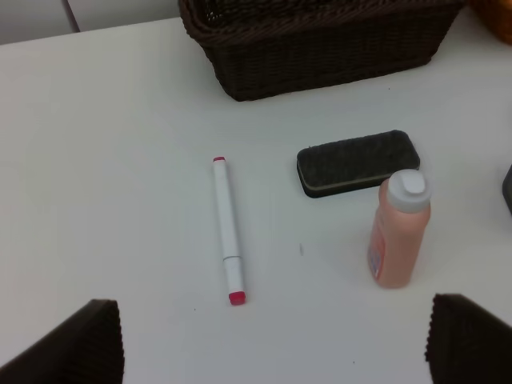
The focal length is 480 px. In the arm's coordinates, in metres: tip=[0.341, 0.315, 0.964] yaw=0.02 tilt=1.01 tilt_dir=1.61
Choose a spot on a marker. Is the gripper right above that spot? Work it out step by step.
Marker: pixel (229, 231)
Where the gripper would land: below the image
Error right in the image ~ -0.035 m
Error up in the image ~ 0.166 m
Image right, in the arm's axes = (cos(yaw), sin(yaw)) = (cos(0.02), sin(0.02)) = (1.000, 0.020)
Image up, in the arm's axes = (-sin(yaw), cos(yaw)) = (-0.020, 1.000)
Move = error right * image right + error up * image up = -0.035 * (1.000, 0.020) + 0.166 * (-0.020, 1.000) = (-0.038, 0.165) m
Target = tip + move = (0.341, 0.315) + (-0.038, 0.165) = (0.303, 0.480) m
Distance to move = sqrt((-0.038)**2 + 0.165**2) = 0.169 m
Lined up (within 0.02 m)? 0.169 >= 0.02, so no
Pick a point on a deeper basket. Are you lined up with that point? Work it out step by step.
Deeper basket: pixel (320, 48)
Where the gripper would land: below the image
Error right in the image ~ 0.055 m
Error up in the image ~ 0.355 m
Image right, in the arm's axes = (cos(yaw), sin(yaw)) = (cos(0.02), sin(0.02)) = (1.000, 0.020)
Image up, in the arm's axes = (-sin(yaw), cos(yaw)) = (-0.020, 1.000)
Move = error right * image right + error up * image up = 0.055 * (1.000, 0.020) + 0.355 * (-0.020, 1.000) = (0.048, 0.356) m
Target = tip + move = (0.341, 0.315) + (0.048, 0.356) = (0.389, 0.671) m
Distance to move = sqrt(0.048**2 + 0.356**2) = 0.359 m
Lined up (within 0.02 m)? 0.359 >= 0.02, so no
